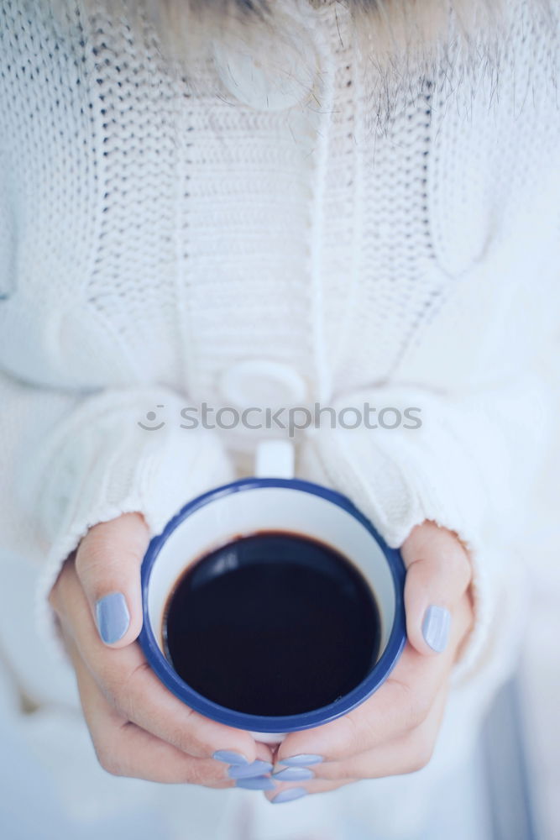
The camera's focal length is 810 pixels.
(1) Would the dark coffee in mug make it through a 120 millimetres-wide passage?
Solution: Yes
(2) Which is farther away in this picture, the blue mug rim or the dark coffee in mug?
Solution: The dark coffee in mug
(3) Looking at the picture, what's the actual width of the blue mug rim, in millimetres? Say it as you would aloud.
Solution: Eighty-three millimetres
